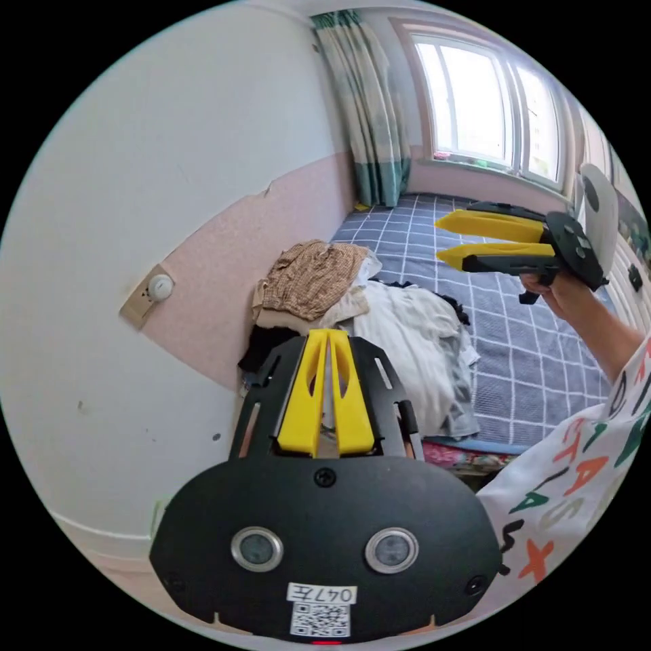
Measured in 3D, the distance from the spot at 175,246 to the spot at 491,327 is 1.292m.
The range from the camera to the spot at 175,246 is 0.431m.
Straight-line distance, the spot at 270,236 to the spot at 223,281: 0.351m.
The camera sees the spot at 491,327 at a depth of 0.701m.
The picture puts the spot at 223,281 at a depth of 0.652m.
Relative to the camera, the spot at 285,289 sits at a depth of 0.792m.
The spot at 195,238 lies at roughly 0.490m from the camera.
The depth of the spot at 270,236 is 0.840m.
